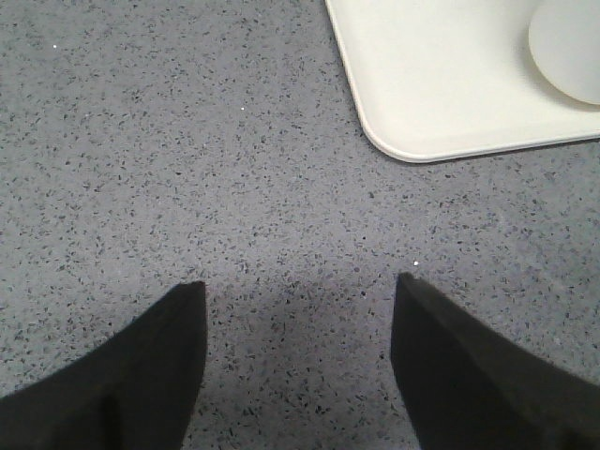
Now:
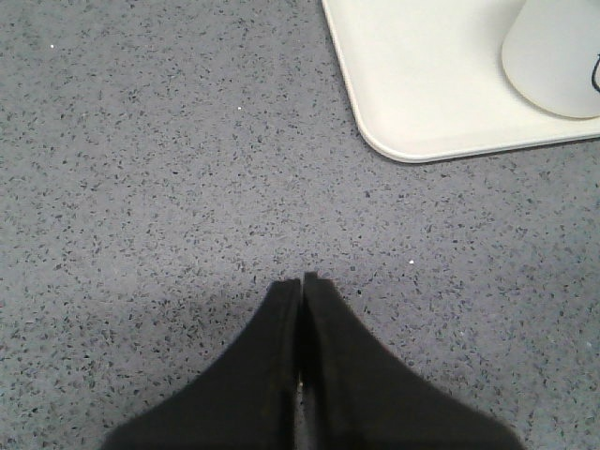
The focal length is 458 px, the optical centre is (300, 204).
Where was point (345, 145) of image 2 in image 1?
[349, 146]
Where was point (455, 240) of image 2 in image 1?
[459, 241]
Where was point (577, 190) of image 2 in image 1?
[583, 191]
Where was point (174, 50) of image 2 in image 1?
[177, 50]
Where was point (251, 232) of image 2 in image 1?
[255, 233]
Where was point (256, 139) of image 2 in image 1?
[259, 139]
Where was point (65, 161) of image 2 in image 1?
[68, 162]
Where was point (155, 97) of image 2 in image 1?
[158, 98]
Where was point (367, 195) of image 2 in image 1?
[371, 196]
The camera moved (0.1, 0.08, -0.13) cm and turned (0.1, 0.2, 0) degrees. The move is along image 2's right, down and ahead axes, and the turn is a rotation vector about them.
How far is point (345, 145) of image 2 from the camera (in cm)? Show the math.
Same point in image 1: (349, 146)
Lens distortion: small
Without the rotation = (349, 146) rotated by (-0.1, -0.2, 0) degrees = (347, 147)
Shift in x = 347 - 345 = 2 px, too small to triangulate
Depth by eye ≈ 28.9 cm
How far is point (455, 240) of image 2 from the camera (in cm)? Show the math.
Same point in image 1: (459, 241)
Lens distortion: small
Without the rotation = (459, 241) rotated by (-0.1, -0.2, 0) degrees = (457, 242)
Shift in x = 457 - 455 = 2 px, too small to triangulate
Depth by eye ≈ 26.6 cm
